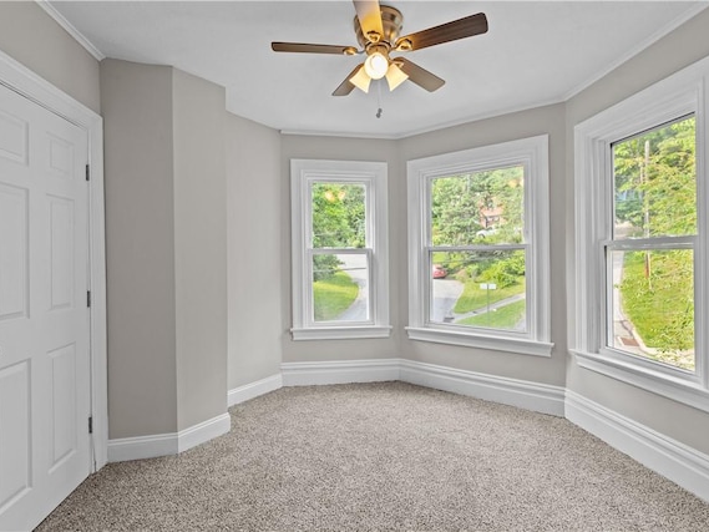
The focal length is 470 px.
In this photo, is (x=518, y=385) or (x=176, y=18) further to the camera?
(x=518, y=385)

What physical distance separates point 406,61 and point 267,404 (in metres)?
2.84

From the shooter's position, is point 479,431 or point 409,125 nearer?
point 479,431

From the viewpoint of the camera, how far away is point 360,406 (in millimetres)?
3820

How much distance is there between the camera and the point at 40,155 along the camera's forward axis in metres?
2.23

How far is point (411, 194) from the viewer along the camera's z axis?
4452 millimetres

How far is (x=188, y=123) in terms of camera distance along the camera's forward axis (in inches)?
119

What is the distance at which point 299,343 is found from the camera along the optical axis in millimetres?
4485

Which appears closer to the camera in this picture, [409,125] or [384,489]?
[384,489]

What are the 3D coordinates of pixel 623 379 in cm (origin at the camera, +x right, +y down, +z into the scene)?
(167, 70, 291)

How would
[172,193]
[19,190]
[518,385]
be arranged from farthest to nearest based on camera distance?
[518,385] > [172,193] > [19,190]

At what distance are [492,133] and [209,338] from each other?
278 centimetres

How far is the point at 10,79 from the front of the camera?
2.01 metres

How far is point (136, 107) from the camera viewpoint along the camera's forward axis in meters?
2.85

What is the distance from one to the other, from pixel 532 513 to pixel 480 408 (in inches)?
61.5

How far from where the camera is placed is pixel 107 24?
2.42 meters

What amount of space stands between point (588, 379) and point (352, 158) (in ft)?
9.09

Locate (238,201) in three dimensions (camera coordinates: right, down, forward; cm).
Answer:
(-98, -55, 397)

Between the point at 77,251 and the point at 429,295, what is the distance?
2.95 m

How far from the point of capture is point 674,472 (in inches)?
98.6

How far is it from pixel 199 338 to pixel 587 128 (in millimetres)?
3004

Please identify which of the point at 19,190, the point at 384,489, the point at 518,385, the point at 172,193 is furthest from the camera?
the point at 518,385

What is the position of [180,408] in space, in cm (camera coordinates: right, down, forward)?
(-110, 89, 294)
